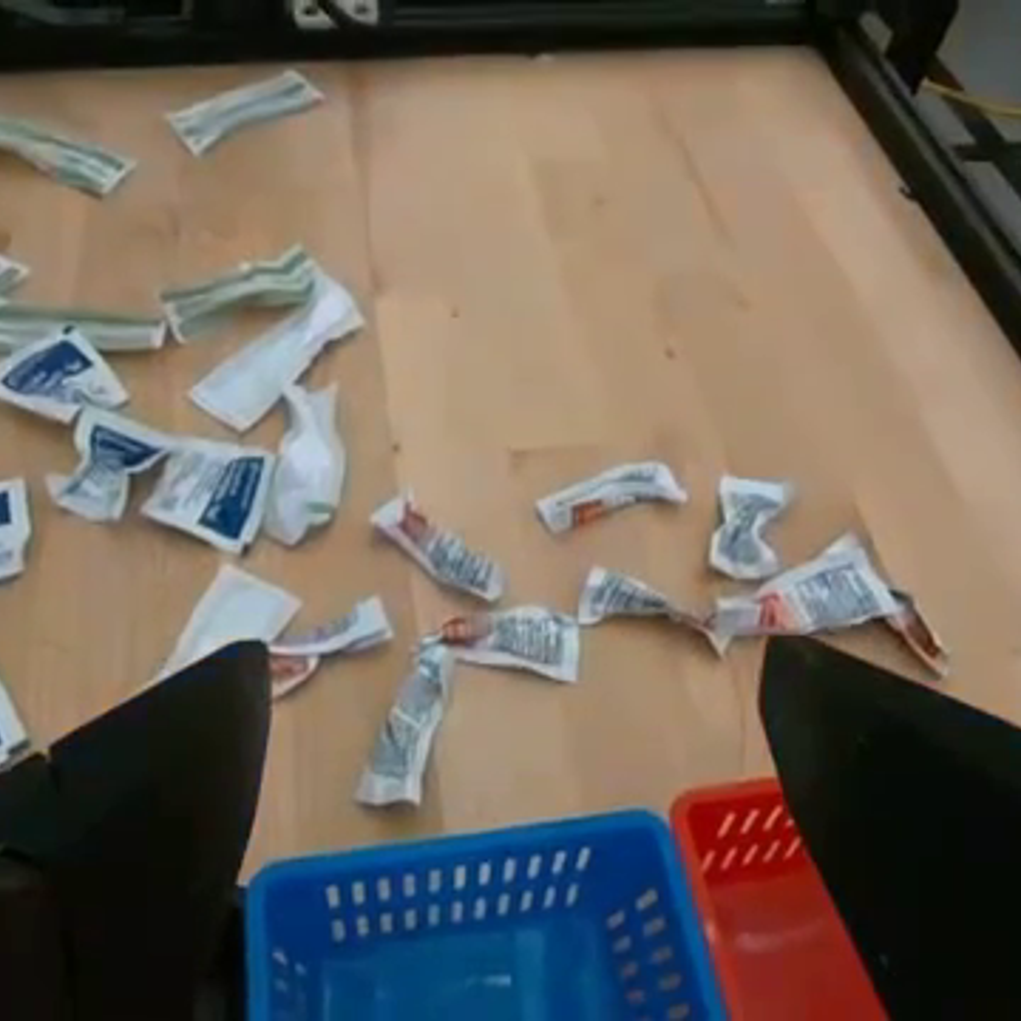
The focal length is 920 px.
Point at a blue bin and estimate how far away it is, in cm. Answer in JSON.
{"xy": [523, 923], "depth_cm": 27.7}
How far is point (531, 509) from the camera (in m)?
0.37
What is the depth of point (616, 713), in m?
0.32
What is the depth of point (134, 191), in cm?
47.7
